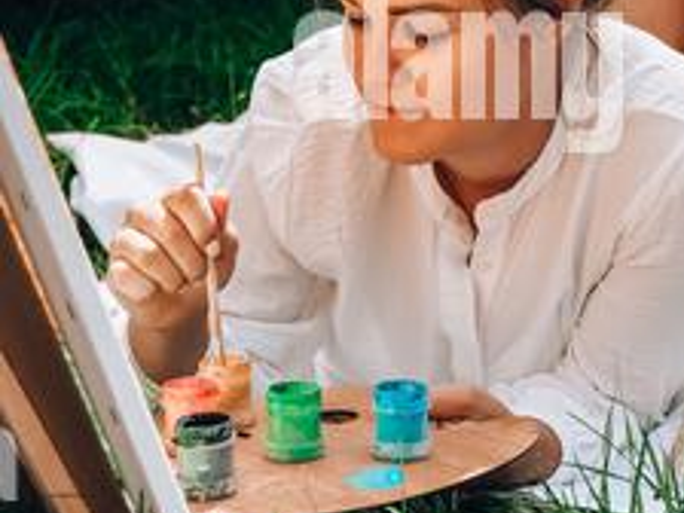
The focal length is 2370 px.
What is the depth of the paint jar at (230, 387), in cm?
222.5
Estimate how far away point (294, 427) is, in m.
2.10
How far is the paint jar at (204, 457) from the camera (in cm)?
202.1
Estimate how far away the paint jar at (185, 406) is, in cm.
216.0
